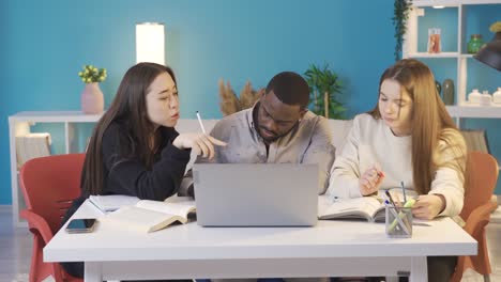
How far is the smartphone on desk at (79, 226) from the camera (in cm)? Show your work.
Opposite edges: (66, 226), (95, 225)
True size across the view ≈ 8.6 cm
Size in the image = sqrt((95 - 66)^2 + (226 - 225)^2) = 29 px
Focal length ≈ 890 px
Depth = focal length * true size / size in the image = 890 * 8.6 / 29 = 263.9 cm
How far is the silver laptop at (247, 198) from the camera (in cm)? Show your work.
Opposite edges: (194, 194), (318, 195)
True size across the view ≈ 36.4 cm
Size in the image = sqrt((318 - 194)^2 + (195 - 194)^2) = 124 px
Depth = focal length * true size / size in the image = 890 * 36.4 / 124 = 261.3 cm
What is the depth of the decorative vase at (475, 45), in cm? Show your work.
Opposite edges: (474, 34), (474, 54)
True size across the view ≈ 13.7 cm
Size in the image = 54 - 34 = 20 px
Depth = focal length * true size / size in the image = 890 * 13.7 / 20 = 609.6 cm
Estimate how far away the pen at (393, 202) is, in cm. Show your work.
Opposite edges: (385, 190), (398, 212)
True size across the view ≈ 7.6 cm
Size in the image = sqrt((398 - 385)^2 + (212 - 190)^2) = 26 px
Depth = focal length * true size / size in the image = 890 * 7.6 / 26 = 260.2 cm
